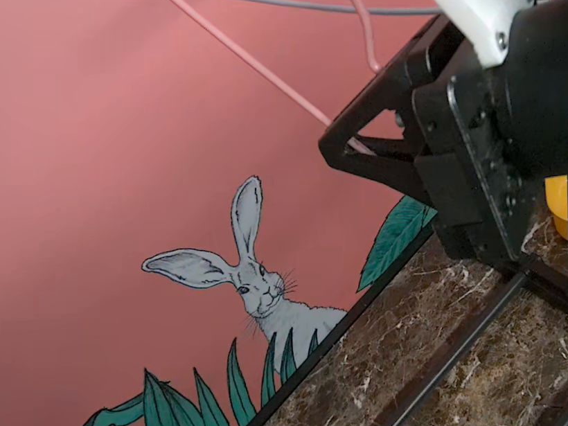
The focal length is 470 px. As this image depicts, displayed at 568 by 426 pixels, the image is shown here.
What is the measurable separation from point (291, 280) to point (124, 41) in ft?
1.155

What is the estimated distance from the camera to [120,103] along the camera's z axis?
524 mm

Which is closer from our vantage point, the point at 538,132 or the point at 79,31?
the point at 538,132

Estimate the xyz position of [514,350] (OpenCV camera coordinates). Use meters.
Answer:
(0.311, 0.176, 0.573)

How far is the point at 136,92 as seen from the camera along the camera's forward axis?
52.8 cm

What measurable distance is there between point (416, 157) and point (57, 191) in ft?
1.482

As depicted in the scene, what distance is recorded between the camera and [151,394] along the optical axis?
2.086ft

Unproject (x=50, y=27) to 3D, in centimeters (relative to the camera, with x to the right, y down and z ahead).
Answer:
(-19.5, -15.2, 48.1)

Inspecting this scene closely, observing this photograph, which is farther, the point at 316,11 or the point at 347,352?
the point at 347,352

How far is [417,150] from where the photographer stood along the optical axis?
15.8cm

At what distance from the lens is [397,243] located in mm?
801

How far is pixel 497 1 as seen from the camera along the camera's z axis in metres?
0.141

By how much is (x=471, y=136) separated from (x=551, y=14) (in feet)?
0.148

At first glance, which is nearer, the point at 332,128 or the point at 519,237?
the point at 519,237

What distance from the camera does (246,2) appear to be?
1.828ft

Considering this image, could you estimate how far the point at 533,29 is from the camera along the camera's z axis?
0.445 ft

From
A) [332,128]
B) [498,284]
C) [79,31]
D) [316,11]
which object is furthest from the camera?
[498,284]

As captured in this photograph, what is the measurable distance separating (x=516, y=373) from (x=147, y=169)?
0.502m

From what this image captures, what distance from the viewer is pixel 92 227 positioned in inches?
21.45

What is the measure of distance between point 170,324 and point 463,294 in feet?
1.339

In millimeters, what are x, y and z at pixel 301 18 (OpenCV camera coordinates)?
(28, -223, 595)

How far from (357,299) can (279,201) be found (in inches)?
9.40

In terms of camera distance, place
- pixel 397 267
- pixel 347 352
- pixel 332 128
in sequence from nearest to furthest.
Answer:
pixel 332 128, pixel 347 352, pixel 397 267
